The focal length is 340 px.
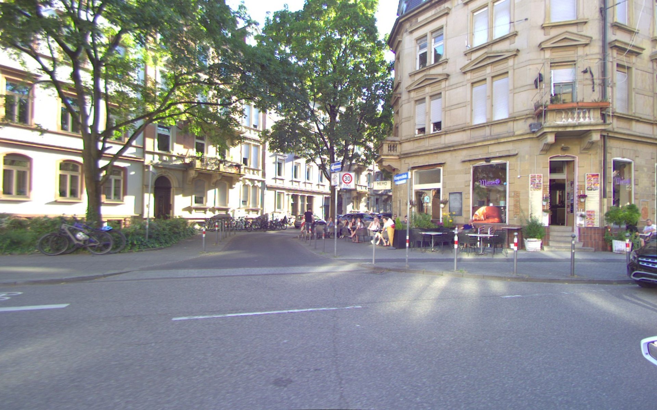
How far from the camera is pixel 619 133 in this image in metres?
14.1

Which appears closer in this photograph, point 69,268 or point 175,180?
point 69,268

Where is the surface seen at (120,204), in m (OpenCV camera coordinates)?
(-13.99, -0.22, 22.43)

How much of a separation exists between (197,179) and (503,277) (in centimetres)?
2461

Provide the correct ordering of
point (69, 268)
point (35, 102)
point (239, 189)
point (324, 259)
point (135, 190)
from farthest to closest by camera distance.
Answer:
point (239, 189) > point (135, 190) > point (35, 102) > point (324, 259) > point (69, 268)

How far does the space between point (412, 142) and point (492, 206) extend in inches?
228

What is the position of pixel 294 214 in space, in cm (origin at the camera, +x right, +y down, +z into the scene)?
(-397, 76, 3636)

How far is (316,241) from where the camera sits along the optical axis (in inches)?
655

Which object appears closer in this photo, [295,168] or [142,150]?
[142,150]

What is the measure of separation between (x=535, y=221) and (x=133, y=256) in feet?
48.7

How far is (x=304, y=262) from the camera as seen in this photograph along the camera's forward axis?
10.3 meters

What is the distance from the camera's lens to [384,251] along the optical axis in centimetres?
1288

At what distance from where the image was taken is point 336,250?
43.2 ft

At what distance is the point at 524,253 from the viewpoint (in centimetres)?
1217

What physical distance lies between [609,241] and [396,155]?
10.7 metres

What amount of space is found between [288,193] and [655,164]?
28681 millimetres

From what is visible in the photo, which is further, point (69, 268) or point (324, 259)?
point (324, 259)

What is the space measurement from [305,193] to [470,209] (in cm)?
2477

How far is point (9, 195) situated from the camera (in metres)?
17.8

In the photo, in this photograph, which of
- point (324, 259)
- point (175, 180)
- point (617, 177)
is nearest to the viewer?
point (324, 259)

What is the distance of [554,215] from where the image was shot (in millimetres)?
19463

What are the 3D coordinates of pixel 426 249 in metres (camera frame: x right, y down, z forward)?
(3.72, 1.60, 13.19)

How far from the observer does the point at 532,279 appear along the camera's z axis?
323 inches
